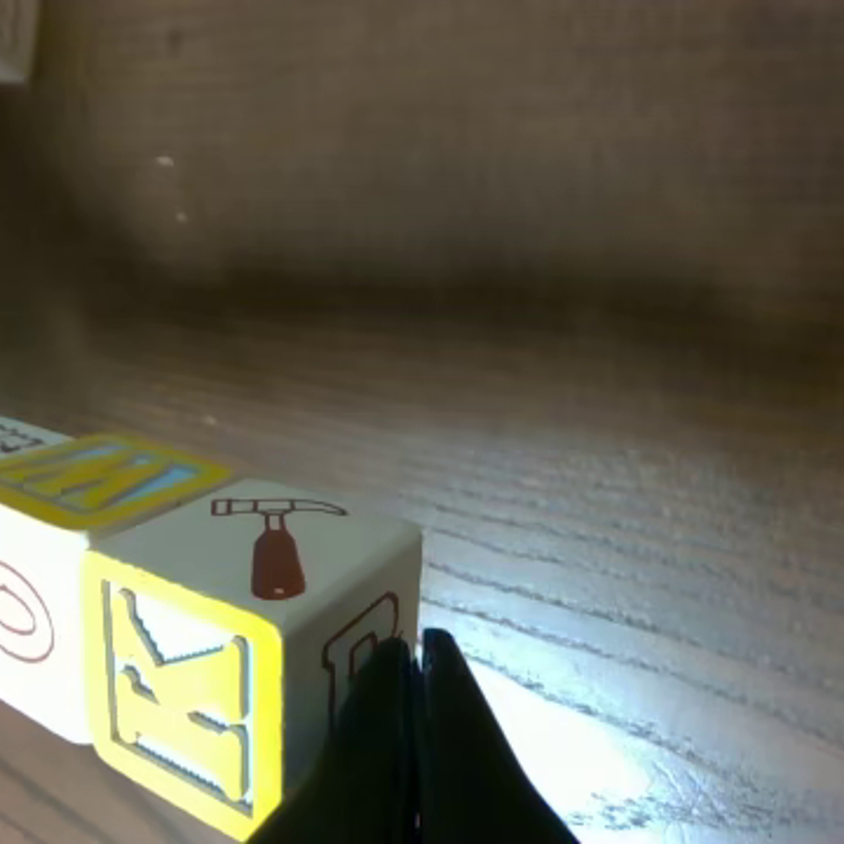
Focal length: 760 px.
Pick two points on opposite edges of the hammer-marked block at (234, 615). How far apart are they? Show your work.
True size ≈ 4.4 cm
Edges: (113, 764), (331, 497)
Apparent size = √((331 - 113)² + (764 - 497)²) = 345 px
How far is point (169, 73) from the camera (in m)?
0.216
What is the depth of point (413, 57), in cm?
18.6
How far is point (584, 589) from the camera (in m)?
0.171
